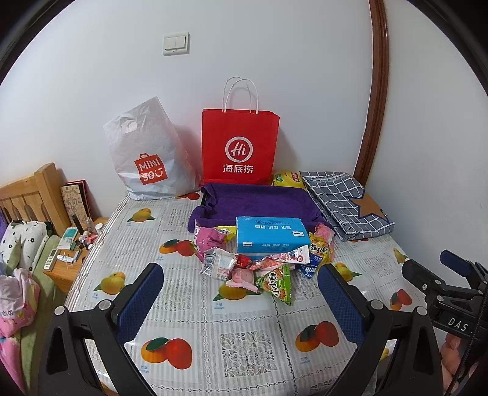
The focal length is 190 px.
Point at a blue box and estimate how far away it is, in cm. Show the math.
Position in the image: (271, 234)
Edge pixels: (236, 237), (309, 237)
Apparent size = 309 − 236 = 73 px
True size ≈ 15.5 cm
Depth = focal length × true size ÷ apparent size = 190 × 15.5 ÷ 73 = 40.3 cm
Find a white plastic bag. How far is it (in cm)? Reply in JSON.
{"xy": [146, 155], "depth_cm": 47.9}
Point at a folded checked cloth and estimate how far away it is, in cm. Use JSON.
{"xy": [344, 200], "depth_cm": 60.2}
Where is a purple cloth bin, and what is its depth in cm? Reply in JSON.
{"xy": [259, 200], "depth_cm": 59.5}
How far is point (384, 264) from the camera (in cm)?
37.6
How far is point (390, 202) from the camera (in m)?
0.59
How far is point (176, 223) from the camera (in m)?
0.48
